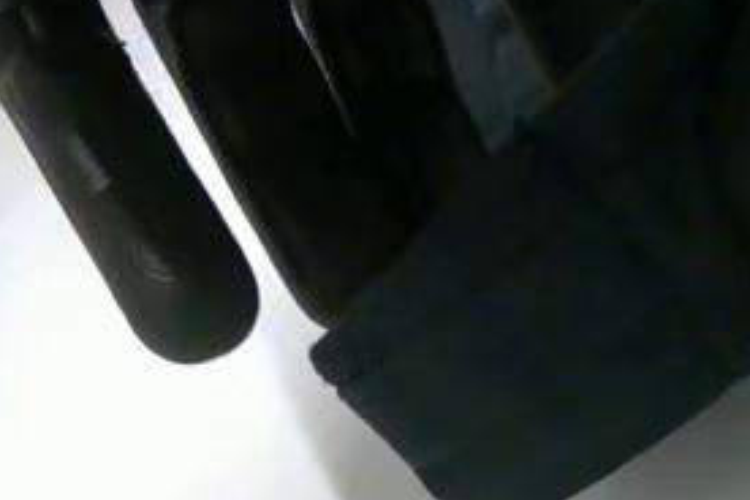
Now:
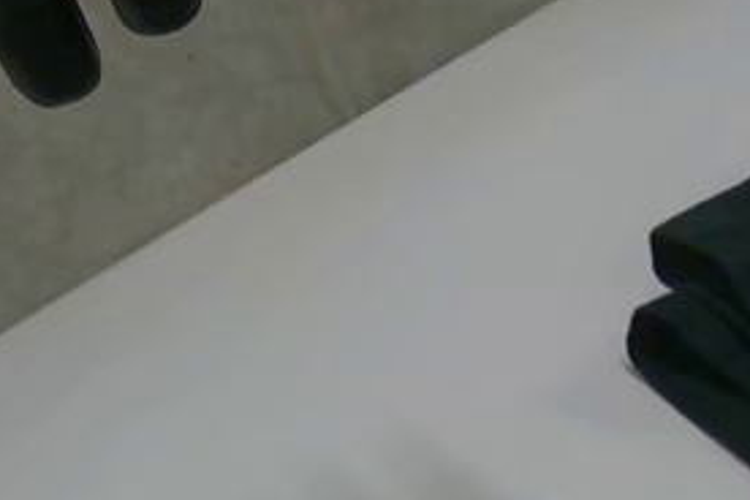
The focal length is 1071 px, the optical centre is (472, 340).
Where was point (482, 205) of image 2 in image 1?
out of view
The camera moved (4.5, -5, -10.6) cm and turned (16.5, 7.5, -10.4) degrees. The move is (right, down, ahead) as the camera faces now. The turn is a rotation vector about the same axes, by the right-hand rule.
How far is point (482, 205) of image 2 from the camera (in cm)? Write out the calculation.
Same point in image 1: out of view, so can't triangulate
Depth ≈ 55.6 cm
